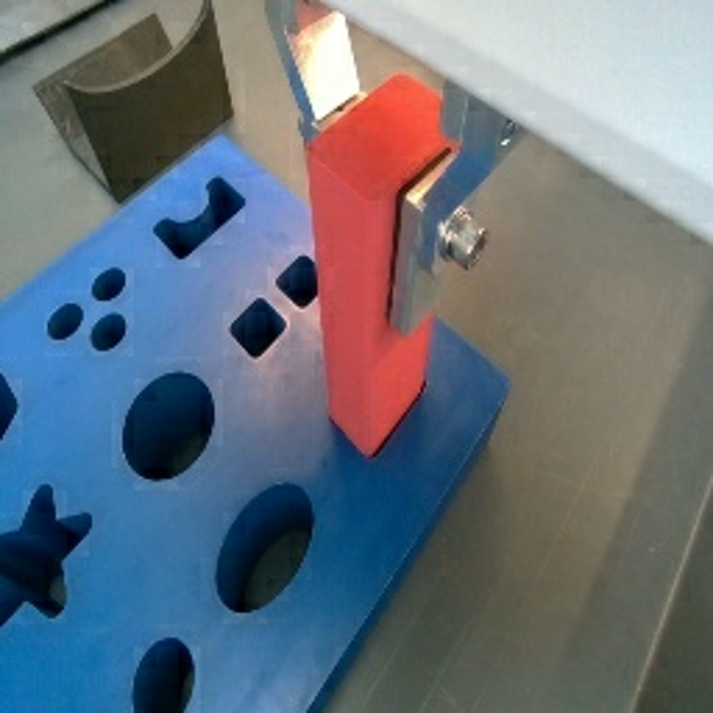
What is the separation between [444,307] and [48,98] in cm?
34.5

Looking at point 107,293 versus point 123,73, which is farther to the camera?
point 123,73

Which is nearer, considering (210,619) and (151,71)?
(210,619)

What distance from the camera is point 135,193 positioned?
349 millimetres

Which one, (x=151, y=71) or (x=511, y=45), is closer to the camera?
(x=511, y=45)

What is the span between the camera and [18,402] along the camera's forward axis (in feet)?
0.69

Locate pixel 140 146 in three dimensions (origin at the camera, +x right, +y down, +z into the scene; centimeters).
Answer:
(-16.2, -12.5, 33.7)

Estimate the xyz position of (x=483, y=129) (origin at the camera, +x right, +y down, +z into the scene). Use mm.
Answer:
(29, -37, 94)

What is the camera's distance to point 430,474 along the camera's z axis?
19.0 centimetres

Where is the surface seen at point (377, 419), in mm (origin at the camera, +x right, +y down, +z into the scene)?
(12, 18, 180)

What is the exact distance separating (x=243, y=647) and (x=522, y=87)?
6.36 inches

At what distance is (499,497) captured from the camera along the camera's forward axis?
9.31 inches

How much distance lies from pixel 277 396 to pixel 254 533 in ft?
0.16

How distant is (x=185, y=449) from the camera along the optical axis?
0.806ft

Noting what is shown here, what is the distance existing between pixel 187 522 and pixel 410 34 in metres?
0.16

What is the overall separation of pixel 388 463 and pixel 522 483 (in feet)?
0.30

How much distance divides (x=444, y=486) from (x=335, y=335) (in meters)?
0.07

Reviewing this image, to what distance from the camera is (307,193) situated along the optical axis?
34.3 cm

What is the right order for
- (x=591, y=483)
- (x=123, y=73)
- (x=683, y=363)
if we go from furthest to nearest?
(x=123, y=73)
(x=683, y=363)
(x=591, y=483)

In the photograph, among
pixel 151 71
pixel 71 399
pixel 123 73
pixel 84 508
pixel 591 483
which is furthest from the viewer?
pixel 123 73

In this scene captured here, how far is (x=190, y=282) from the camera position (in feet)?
0.79

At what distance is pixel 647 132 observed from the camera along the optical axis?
2.41 inches

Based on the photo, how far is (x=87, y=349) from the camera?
0.729ft
